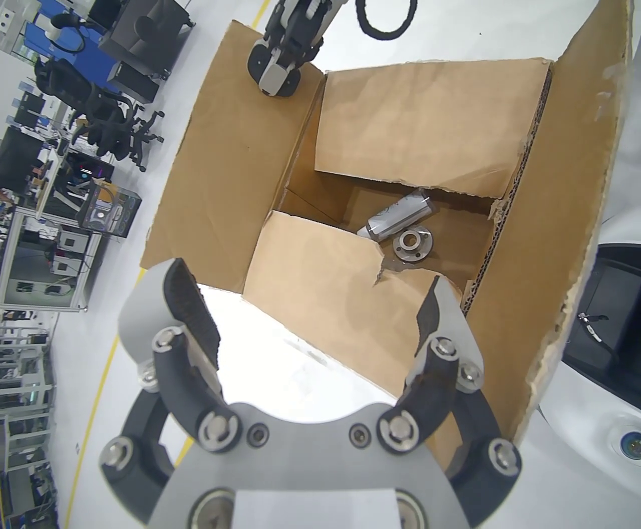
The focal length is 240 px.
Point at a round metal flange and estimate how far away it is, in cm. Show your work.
Position in the image: (412, 245)
Opposite edges: (404, 230), (422, 258)
Apparent span = √((422 − 404)² + (258 − 230)²) = 33 px
Physical span ≈ 4.9 cm
Depth = focal length × physical span / apparent span = 240 × 4.9 / 33 = 35.6 cm
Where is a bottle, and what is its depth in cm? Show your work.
Position in the image: (414, 206)
Opposite edges: (389, 206), (401, 229)
Apparent span = √((401 − 389)² + (229 − 206)²) = 26 px
Physical span ≈ 3.7 cm
Depth = focal length × physical span / apparent span = 240 × 3.7 / 26 = 34.2 cm
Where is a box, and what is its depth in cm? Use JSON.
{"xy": [513, 146], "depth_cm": 19.0}
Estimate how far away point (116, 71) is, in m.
2.585
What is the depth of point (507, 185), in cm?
19.8
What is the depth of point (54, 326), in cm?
373.0
